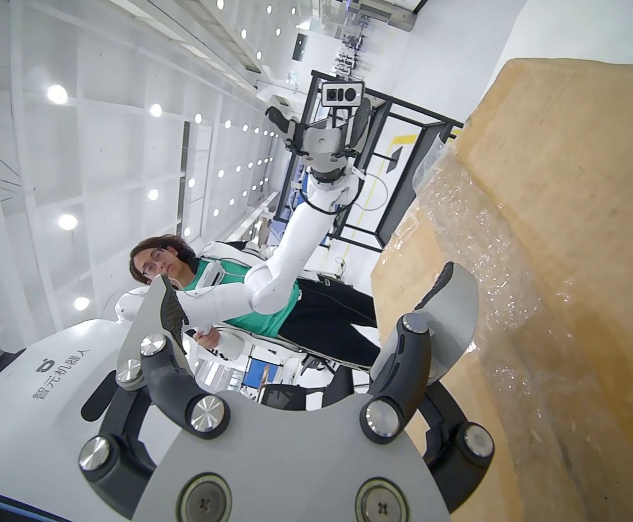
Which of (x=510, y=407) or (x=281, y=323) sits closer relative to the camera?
(x=510, y=407)

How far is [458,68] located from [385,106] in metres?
1.353

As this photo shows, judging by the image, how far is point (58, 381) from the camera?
0.267m

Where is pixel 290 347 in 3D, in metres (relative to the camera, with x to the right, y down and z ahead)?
(-0.071, 0.494, 1.286)

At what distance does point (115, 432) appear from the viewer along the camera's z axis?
0.214 feet

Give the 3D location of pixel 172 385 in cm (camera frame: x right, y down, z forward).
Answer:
(-3.6, 3.6, 6.5)

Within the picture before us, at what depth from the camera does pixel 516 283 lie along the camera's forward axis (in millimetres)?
119

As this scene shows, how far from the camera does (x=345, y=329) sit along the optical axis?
1.292 meters

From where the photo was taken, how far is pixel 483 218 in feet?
0.507

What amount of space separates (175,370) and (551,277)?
160 mm

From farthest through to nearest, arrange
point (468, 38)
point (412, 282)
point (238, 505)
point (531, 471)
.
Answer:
point (468, 38) > point (412, 282) > point (531, 471) > point (238, 505)

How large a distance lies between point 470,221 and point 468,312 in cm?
11.9

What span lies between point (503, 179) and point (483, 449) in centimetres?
15.6

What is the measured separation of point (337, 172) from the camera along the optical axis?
41.0 centimetres

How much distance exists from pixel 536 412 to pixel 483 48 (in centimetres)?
247.9

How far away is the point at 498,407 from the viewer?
0.109 m

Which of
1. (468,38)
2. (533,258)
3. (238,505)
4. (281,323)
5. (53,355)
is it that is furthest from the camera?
(468,38)

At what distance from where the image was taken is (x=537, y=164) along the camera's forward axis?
122 mm

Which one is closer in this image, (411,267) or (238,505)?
(238,505)

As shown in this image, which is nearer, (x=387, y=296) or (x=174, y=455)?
(x=174, y=455)

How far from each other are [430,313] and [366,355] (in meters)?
1.303

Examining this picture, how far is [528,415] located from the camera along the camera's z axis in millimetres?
94

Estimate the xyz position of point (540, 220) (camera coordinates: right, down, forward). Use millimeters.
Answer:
(125, -19, 114)
